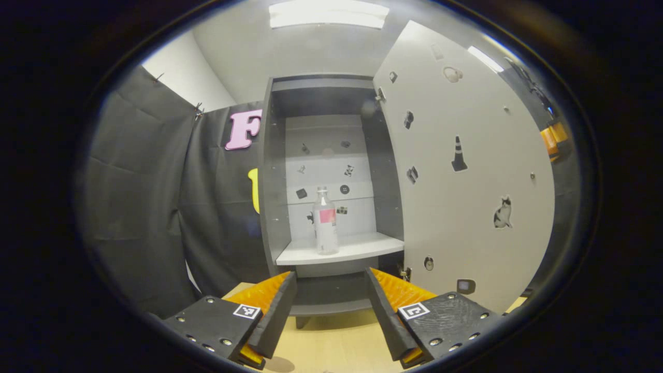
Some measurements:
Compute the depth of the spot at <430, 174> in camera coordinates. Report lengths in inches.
11.0 in
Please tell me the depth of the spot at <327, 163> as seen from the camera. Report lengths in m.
0.733 m
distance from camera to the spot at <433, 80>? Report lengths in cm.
19.7 cm
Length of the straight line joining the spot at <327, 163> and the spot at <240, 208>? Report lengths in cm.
56.2 cm
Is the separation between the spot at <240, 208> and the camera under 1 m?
yes
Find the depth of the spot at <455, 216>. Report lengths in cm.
21.7 cm
